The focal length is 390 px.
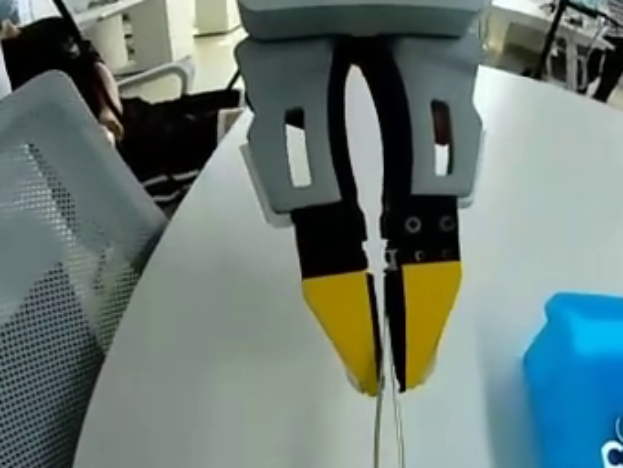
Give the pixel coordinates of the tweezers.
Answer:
(379, 437)

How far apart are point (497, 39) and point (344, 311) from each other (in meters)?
3.045

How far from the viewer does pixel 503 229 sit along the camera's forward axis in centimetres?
27.6

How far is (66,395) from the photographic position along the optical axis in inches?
7.84

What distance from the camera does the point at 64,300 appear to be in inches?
8.60

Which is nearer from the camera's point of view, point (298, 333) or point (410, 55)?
point (410, 55)

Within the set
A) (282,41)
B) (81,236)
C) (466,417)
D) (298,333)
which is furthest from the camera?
(81,236)

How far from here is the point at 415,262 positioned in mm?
120

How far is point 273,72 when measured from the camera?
0.120 metres

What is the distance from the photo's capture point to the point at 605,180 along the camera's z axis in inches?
13.61

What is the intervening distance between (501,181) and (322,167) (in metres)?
0.266

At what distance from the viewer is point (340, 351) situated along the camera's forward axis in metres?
0.121

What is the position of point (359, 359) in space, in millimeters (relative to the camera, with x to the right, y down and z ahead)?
(15, 41, 120)

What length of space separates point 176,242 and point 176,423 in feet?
0.447

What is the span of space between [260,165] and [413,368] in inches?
3.33

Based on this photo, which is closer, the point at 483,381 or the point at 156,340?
the point at 483,381

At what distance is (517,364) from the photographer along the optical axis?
190 mm

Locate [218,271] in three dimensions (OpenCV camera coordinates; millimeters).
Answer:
(-62, 23, 251)
